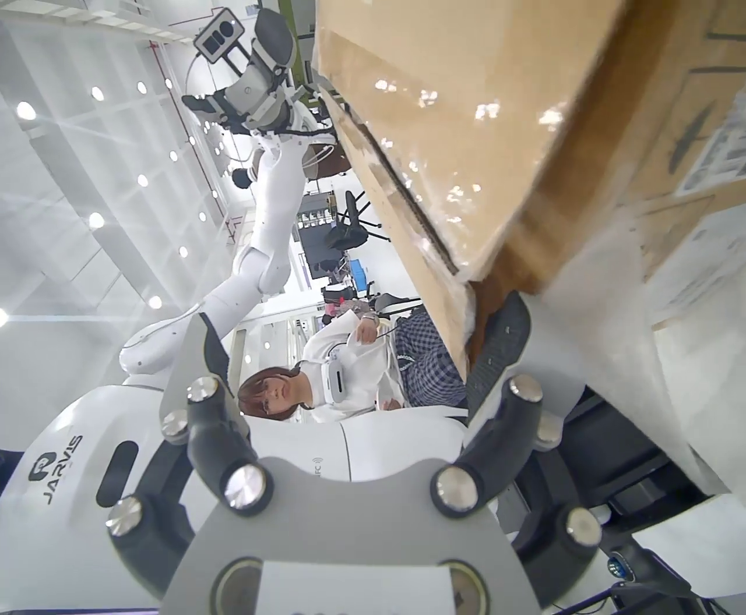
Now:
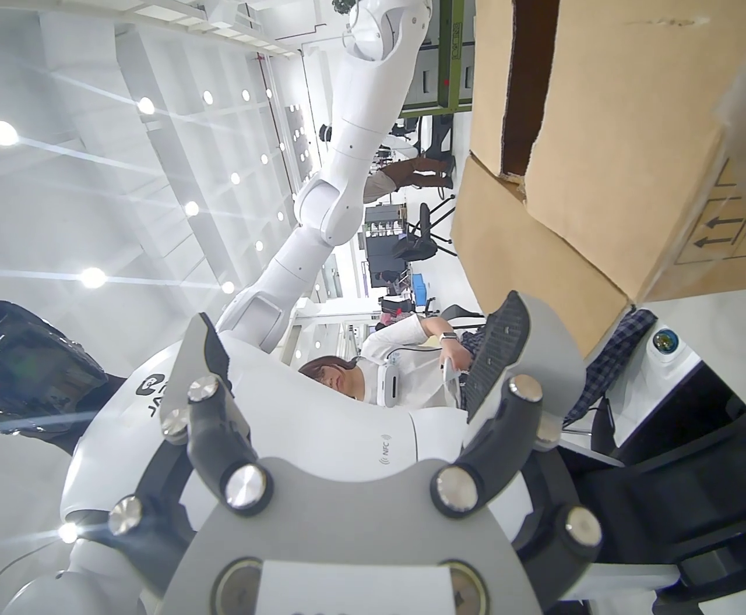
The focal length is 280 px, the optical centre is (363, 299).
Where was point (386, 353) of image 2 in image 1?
[327, 351]
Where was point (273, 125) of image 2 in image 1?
[178, 118]
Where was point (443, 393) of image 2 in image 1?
[387, 381]
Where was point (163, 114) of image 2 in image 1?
[47, 120]
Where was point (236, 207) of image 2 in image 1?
[149, 213]
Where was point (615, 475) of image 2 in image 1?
hidden
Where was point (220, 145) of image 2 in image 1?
[118, 145]
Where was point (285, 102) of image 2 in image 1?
[189, 91]
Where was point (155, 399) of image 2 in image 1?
[52, 476]
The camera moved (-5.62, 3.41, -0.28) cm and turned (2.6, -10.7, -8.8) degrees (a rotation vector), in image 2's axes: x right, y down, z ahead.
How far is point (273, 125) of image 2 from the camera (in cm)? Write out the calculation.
Match in image 1: (178, 118)
Lens distortion: too large to triangulate
Estimated depth ≈ 635.8 cm
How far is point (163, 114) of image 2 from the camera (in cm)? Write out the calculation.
Match in image 1: (47, 120)
Lens distortion: too large to triangulate
Estimated depth ≈ 417.7 cm
